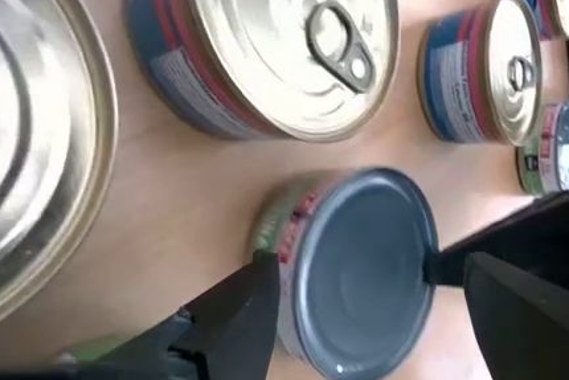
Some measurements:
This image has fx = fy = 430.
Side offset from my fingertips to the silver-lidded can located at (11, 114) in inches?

Best guess: 2.7 inches to the left.

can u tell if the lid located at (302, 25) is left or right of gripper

My answer: left.

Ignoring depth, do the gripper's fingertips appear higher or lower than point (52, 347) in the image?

The gripper's fingertips are higher in the image.

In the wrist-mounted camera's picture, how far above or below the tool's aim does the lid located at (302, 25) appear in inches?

Jog 2.4 inches up.

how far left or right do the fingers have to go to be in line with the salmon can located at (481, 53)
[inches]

Roughly 2.8 inches to the right for the salmon can located at (481, 53).

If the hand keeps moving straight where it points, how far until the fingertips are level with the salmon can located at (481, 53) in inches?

That'd be 5.6 inches.

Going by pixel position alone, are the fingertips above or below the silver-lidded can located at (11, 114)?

In the image, the fingertips are below the silver-lidded can located at (11, 114).

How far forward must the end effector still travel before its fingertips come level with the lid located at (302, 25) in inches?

Looks like 1.8 inches.

